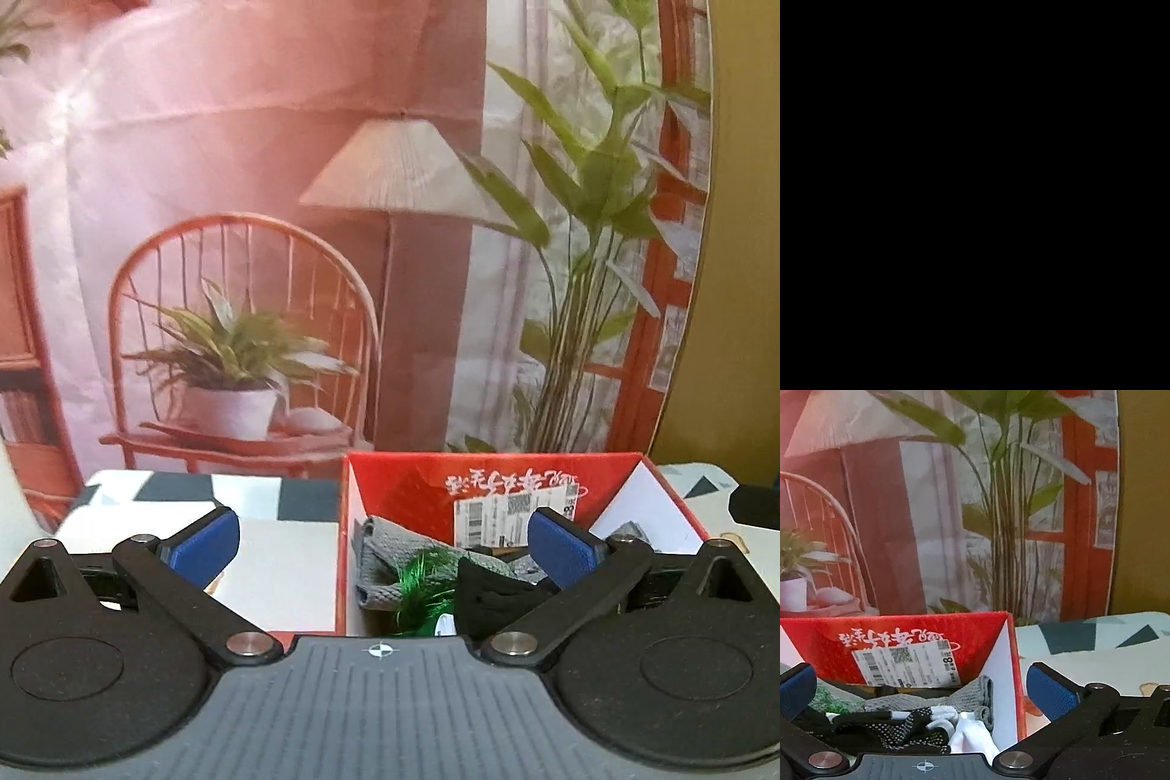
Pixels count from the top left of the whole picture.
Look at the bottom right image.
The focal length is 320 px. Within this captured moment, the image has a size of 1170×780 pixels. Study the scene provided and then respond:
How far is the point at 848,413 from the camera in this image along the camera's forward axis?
1.580ft

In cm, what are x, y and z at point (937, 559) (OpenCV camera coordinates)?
(-7.4, -5.0, 63.6)

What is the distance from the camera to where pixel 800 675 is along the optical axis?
109mm

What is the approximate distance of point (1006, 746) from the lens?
0.242 m

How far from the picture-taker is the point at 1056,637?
1.743ft

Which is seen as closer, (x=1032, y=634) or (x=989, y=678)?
(x=989, y=678)

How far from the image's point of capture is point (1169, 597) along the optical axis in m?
0.584

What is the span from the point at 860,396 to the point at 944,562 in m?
0.354

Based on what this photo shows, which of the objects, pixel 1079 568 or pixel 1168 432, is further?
pixel 1079 568

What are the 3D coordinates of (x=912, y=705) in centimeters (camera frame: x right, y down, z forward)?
(-6.1, 12.2, 31.0)

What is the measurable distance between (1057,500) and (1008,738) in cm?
44.3

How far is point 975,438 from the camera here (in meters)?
0.518

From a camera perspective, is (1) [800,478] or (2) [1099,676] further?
(1) [800,478]

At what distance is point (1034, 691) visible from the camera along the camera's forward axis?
0.130m

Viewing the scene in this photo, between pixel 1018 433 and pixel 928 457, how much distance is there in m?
0.162

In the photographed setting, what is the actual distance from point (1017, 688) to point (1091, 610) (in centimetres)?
45.7

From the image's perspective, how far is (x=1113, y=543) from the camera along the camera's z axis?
23.89 inches
